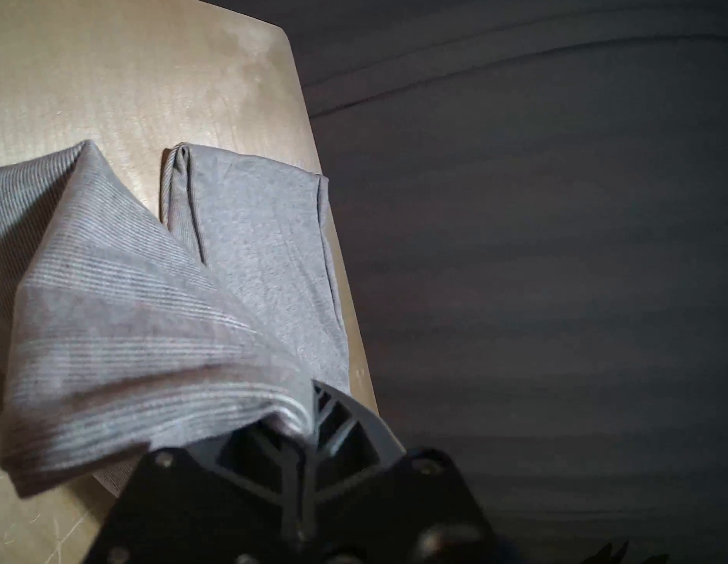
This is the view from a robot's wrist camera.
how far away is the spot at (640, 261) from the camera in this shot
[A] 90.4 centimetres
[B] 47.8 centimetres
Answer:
[A] 90.4 centimetres
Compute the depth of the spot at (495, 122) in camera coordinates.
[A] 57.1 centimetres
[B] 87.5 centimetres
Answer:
[B] 87.5 centimetres
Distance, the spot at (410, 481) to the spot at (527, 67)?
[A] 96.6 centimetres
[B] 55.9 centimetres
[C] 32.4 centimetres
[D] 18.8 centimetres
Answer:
[A] 96.6 centimetres
